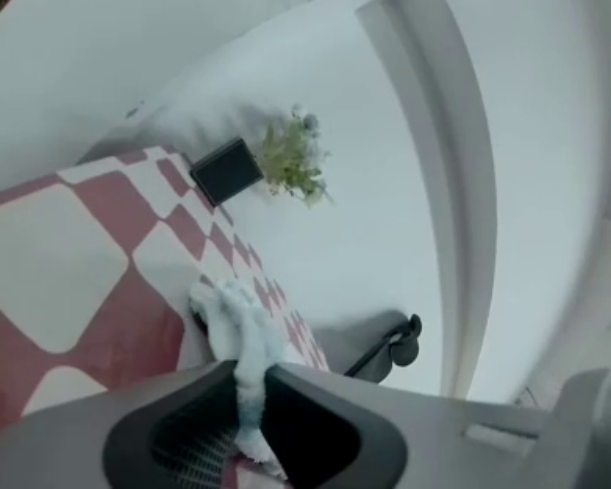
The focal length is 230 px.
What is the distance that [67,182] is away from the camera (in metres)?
0.106

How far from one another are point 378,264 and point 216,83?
74.6cm

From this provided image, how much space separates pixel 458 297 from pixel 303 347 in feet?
2.871

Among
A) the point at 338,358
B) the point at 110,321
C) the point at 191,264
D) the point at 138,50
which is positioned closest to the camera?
the point at 110,321

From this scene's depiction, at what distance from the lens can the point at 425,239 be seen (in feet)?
2.798

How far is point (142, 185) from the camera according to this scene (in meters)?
0.210

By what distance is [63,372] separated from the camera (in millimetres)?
60

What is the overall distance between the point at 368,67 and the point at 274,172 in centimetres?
39.3

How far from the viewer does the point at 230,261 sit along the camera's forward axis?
1.232 feet

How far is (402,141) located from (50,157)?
34.47 inches

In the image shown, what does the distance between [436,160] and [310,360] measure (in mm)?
710

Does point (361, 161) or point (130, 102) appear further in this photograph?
point (361, 161)

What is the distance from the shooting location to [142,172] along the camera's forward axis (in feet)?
0.729

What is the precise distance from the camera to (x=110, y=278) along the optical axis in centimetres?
11.5

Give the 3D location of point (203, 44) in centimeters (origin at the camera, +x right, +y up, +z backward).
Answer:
(-14.8, 33.8, -29.7)

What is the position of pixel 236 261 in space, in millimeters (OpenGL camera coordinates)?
(-124, -32, -414)

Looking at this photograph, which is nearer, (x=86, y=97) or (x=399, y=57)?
(x=86, y=97)

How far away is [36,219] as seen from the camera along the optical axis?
2.92 inches

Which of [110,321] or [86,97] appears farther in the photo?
[86,97]

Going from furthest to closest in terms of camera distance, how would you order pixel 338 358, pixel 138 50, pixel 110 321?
pixel 338 358 → pixel 138 50 → pixel 110 321

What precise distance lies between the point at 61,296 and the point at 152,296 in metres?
0.075

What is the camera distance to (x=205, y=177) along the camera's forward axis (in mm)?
411

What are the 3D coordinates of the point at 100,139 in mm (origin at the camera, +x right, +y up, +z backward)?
(-359, 199, -302)
